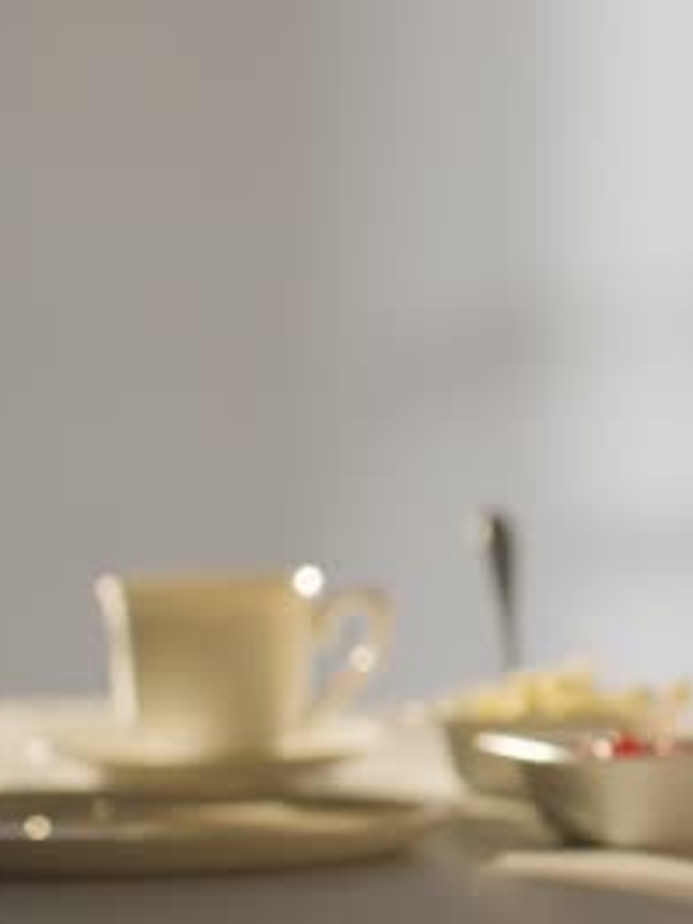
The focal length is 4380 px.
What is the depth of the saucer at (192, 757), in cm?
144.5
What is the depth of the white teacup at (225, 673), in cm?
147.1
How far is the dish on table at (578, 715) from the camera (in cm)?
144.7
